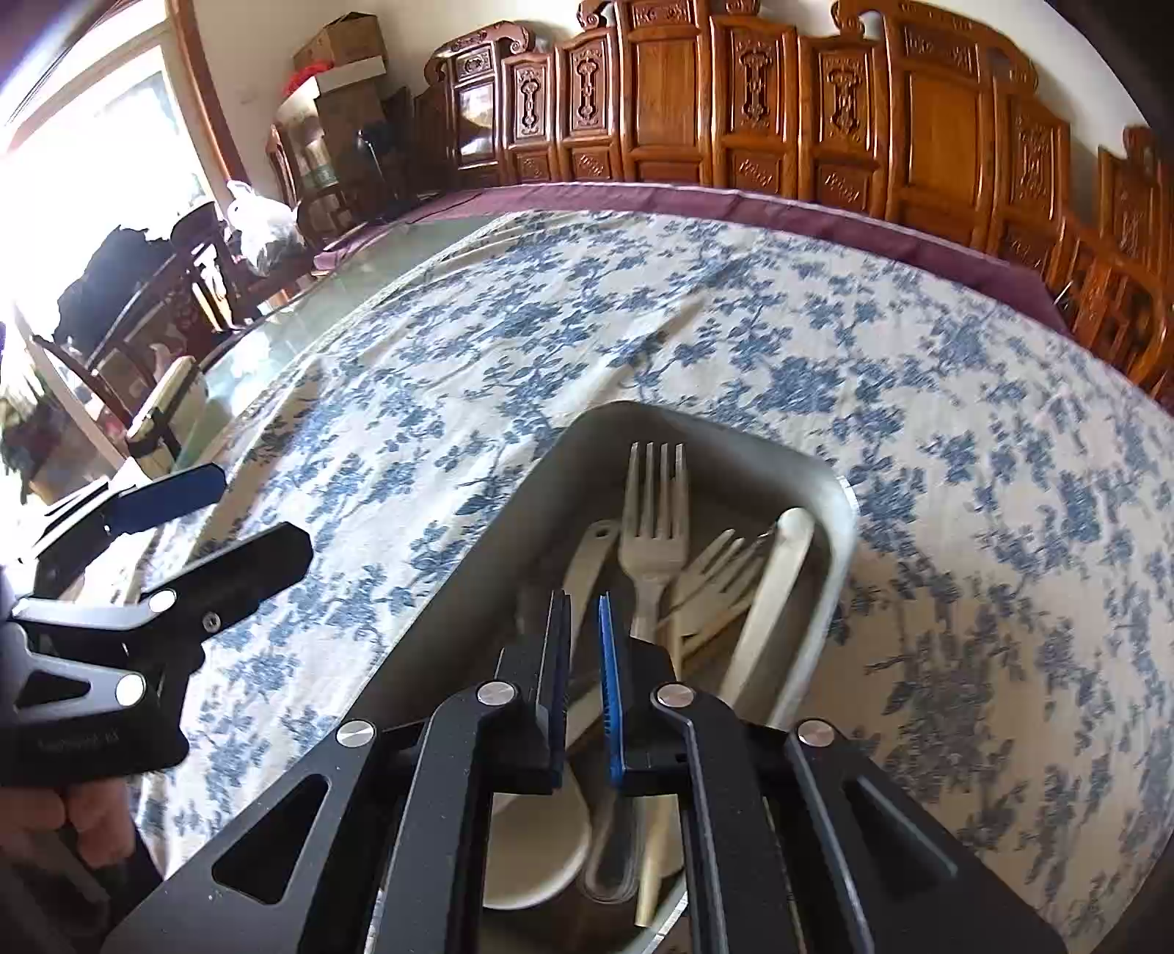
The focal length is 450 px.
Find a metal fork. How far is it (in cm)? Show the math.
Location: (654, 534)
Edge pixels: (620, 542), (687, 542)
Apparent size = 687 - 620 = 67 px
Physical size ≈ 2.8 cm
Depth = focal length · physical size / apparent size = 450 · 2.8 / 67 = 18.8 cm
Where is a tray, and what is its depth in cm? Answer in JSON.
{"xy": [743, 478], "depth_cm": 18.6}
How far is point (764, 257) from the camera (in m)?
0.377
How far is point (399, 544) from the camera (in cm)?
23.5
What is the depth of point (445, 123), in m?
1.183
